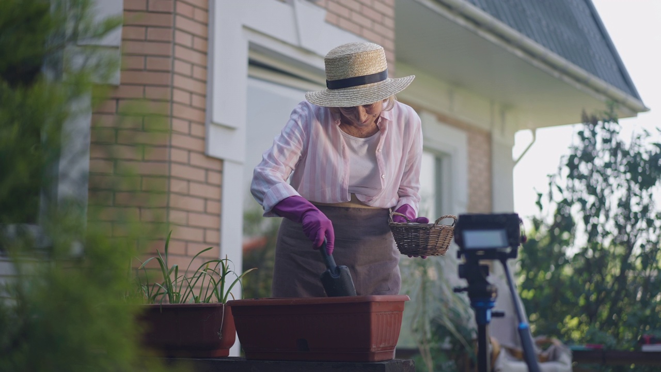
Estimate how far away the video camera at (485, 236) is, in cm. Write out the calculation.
Edges: (454, 237), (525, 236)
Real size ≈ 32.3 cm
Size in pixels = √((525 − 454)² + (237 − 236)²) = 71 px
Focal length ≈ 710 px
Depth = focal length × real size / size in pixels = 710 × 32.3 / 71 = 323.0 cm
